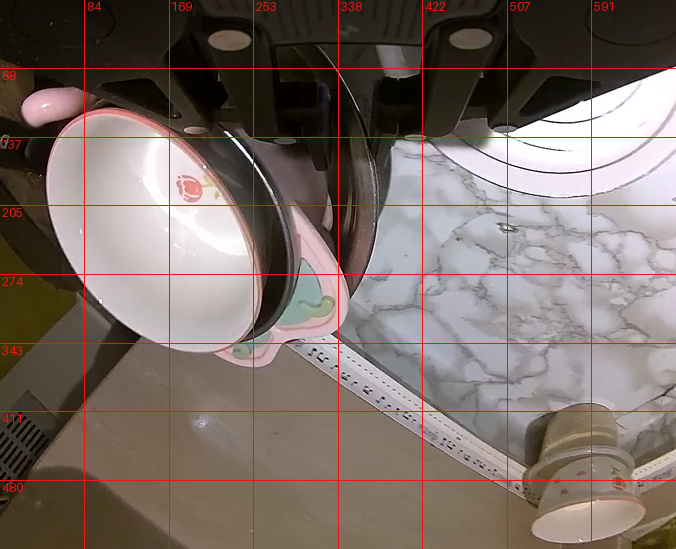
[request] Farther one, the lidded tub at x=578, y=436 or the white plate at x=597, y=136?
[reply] the lidded tub
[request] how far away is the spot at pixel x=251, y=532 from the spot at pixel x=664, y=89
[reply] 0.366 meters
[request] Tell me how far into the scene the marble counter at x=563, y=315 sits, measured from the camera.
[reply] 0.303 meters
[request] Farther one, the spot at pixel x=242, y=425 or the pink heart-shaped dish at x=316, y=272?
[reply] the spot at pixel x=242, y=425
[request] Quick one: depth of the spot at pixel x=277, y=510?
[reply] 0.239 meters
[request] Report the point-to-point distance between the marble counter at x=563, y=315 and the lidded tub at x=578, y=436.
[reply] 0.131 meters
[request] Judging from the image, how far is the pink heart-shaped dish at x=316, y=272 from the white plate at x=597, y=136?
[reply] 0.183 meters
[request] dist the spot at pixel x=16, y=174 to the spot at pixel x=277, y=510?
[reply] 0.451 meters
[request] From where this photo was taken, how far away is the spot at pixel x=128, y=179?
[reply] 0.160 meters
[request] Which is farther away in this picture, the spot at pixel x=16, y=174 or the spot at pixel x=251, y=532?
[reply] the spot at pixel x=16, y=174
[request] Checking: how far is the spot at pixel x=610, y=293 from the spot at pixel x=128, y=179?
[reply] 0.335 meters
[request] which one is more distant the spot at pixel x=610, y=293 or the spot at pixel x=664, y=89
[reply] the spot at pixel x=610, y=293
